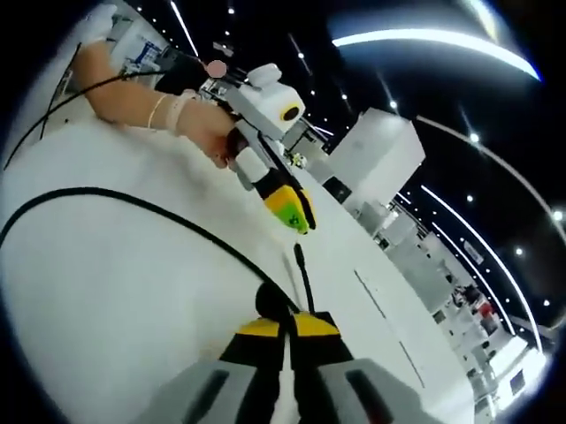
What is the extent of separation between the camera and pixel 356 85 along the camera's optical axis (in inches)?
107.12

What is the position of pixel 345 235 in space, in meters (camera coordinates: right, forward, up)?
(0.184, 0.553, -0.036)

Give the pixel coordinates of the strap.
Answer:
[271, 301]

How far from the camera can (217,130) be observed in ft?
0.602

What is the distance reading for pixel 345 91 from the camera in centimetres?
318.3

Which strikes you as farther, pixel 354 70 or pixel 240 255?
pixel 354 70

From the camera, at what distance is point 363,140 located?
109.66 inches

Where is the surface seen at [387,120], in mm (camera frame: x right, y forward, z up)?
(1745, 2471, 1763)

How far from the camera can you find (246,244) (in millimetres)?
200

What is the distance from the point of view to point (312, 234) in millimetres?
364

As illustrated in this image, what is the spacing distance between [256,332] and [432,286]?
1.012m

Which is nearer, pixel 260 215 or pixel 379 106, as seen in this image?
pixel 260 215

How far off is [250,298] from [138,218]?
11.7 cm

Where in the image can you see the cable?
[133, 199]

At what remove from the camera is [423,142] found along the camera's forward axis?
272.2cm

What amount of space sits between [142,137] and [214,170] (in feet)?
0.487

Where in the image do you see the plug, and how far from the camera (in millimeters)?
(299,253), 220 millimeters

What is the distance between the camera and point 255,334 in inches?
3.06

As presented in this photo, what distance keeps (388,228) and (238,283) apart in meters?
2.528

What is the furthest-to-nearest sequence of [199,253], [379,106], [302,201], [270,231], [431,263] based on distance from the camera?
[379,106], [431,263], [270,231], [302,201], [199,253]
